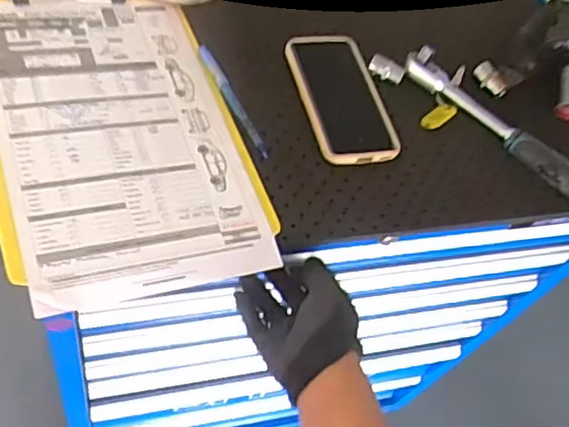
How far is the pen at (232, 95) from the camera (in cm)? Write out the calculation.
Opposite edges: (200, 45), (266, 158)
Real size across the line of sight ≈ 13.5 cm
Size in the image = √((266 - 200)² + (158 - 45)²) = 131 px
Focal length ≈ 620 px
Distance from the camera = focal length · real size / size in the image = 620 · 13.5 / 131 = 63.9 cm
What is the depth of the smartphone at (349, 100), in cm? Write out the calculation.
Opposite edges: (314, 36), (366, 164)
Real size across the line of sight ≈ 14.9 cm
Size in the image = √((366 - 314)² + (164 - 36)²) = 138 px
Distance from the camera = focal length · real size / size in the image = 620 · 14.9 / 138 = 66.9 cm
